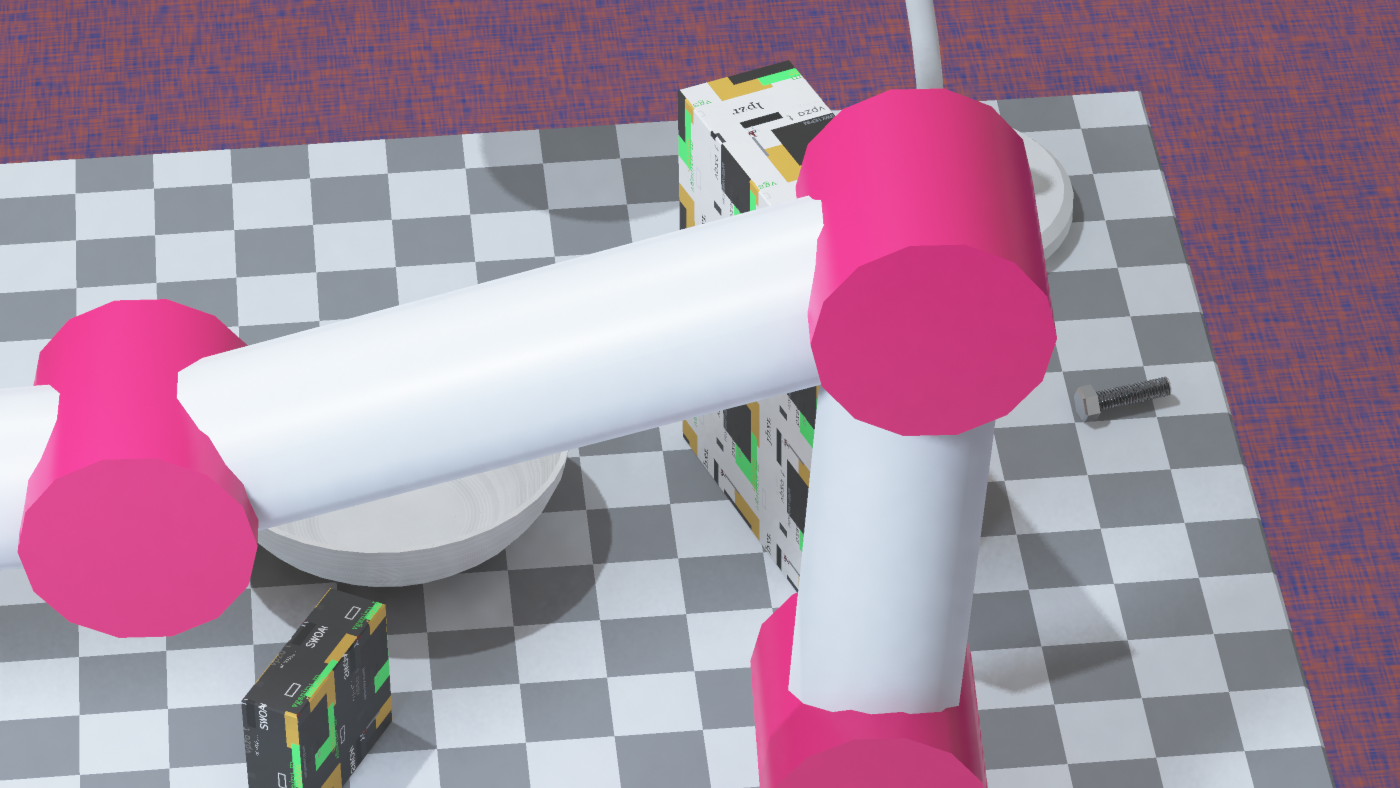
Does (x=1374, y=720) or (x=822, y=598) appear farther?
(x=1374, y=720)

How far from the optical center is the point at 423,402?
2095mm

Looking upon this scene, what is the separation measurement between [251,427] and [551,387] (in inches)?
4.88

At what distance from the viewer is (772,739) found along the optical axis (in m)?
2.213

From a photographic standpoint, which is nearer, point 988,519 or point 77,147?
point 988,519

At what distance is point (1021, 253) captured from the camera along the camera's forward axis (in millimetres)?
2038

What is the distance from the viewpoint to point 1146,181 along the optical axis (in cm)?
274.7

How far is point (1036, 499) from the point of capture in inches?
100.24

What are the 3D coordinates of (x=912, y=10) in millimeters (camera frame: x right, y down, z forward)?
(106, -192, 2644)

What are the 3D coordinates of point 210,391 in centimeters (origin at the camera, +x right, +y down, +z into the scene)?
(-19.7, -0.1, 211.9)

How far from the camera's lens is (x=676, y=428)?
259.1cm

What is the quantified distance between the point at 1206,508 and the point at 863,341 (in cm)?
53.1

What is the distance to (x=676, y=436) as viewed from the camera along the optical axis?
101.83 inches

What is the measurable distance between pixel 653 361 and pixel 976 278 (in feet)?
0.450

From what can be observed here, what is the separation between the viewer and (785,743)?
2.202 metres

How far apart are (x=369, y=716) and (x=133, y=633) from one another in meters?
0.271

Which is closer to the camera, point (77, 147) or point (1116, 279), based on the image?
point (1116, 279)
